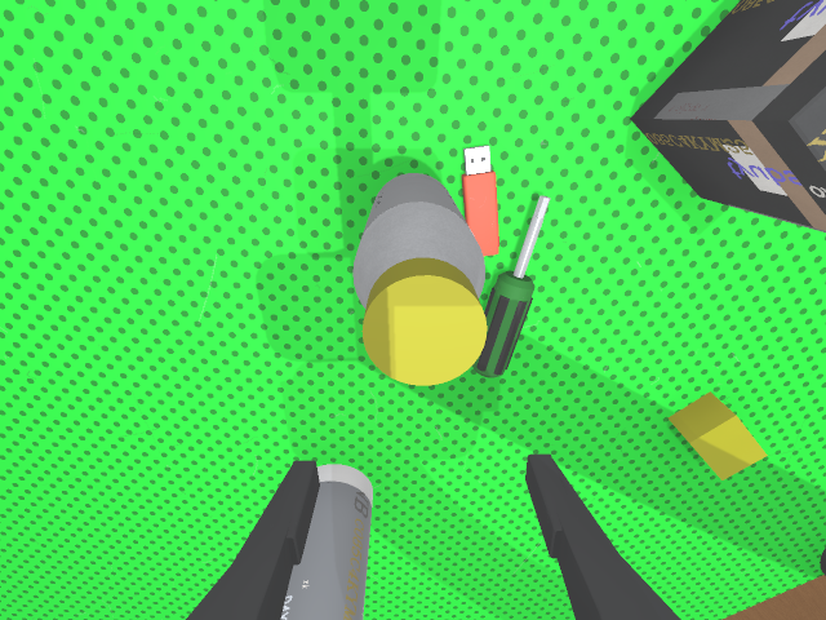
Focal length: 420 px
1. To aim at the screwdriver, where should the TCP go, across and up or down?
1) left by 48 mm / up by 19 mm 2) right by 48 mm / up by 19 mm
2
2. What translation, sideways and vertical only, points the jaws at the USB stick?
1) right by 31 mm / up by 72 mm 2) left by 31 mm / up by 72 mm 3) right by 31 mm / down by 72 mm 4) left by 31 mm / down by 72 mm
1
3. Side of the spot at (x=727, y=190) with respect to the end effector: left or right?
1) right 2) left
1
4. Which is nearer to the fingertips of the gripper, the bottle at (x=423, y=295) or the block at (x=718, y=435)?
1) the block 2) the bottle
2
